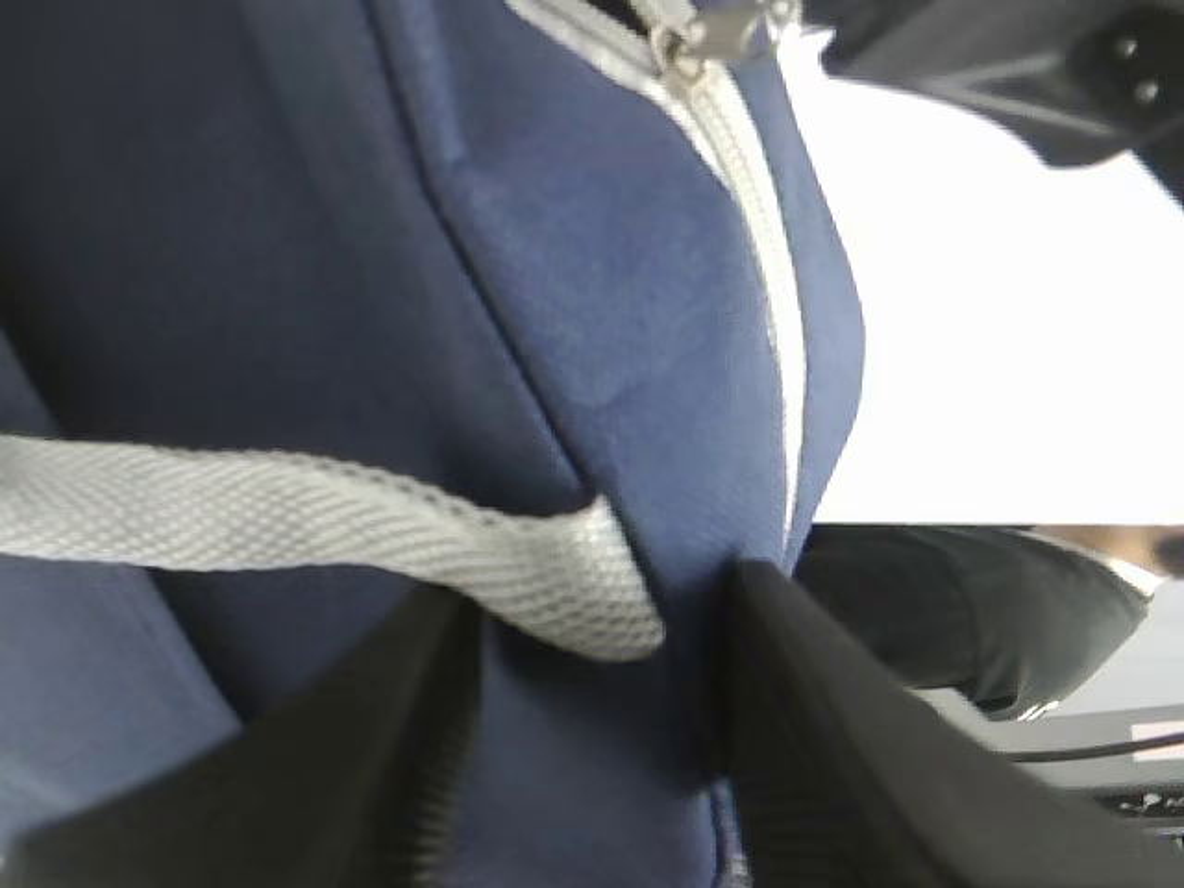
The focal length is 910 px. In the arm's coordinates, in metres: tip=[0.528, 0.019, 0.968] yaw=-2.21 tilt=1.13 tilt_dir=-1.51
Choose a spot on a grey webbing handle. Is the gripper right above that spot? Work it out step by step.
Grey webbing handle: pixel (354, 528)
Spot straight below the gripper: (613, 682)
Offset right in the image: about -0.034 m
Offset up in the image: about 0.017 m
Image right, in the arm's axes = (cos(yaw), sin(yaw)) = (cos(-2.21), sin(-2.21)) = (-0.597, -0.803)
Image up, in the arm's axes = (-sin(yaw), cos(yaw)) = (0.803, -0.597)
Move = offset right * image right + offset up * image up = -0.034 * (-0.597, -0.803) + 0.017 * (0.803, -0.597) = (0.034, 0.017) m
Goal = tip + move = (0.528, 0.019) + (0.034, 0.017) = (0.562, 0.036) m
Length of the move = sqrt(0.034^2 + 0.017^2) = 0.038 m
Lined up (within 0.02 m)? 0.038 >= 0.02, so no
